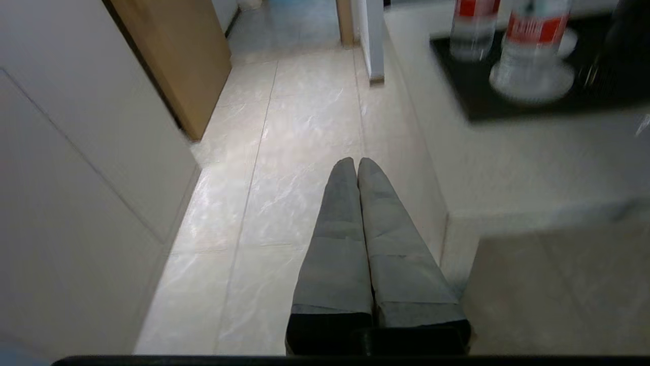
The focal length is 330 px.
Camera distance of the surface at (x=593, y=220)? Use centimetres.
Approximately 34.0 centimetres.

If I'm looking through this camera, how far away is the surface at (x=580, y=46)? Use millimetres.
Roughly 510 millimetres.

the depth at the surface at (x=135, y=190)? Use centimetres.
The surface at (x=135, y=190) sits about 130.5 centimetres away.

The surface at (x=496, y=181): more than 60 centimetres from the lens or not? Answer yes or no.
no

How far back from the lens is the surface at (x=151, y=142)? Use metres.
1.449 metres, roughly.

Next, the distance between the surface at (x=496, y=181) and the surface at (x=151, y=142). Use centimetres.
roughly 145.6 centimetres

